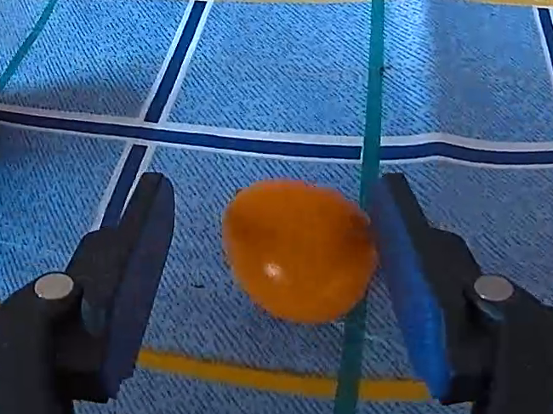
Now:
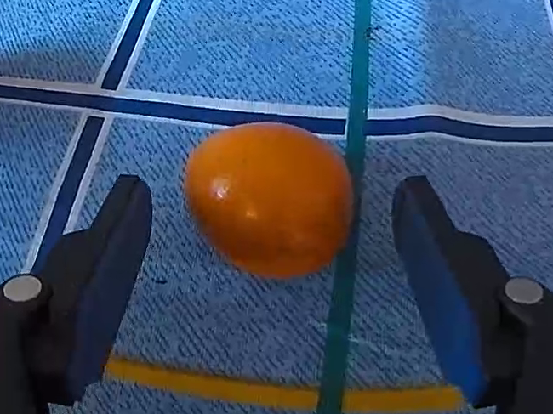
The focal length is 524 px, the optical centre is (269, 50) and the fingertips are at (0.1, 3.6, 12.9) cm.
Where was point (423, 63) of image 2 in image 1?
[429, 97]
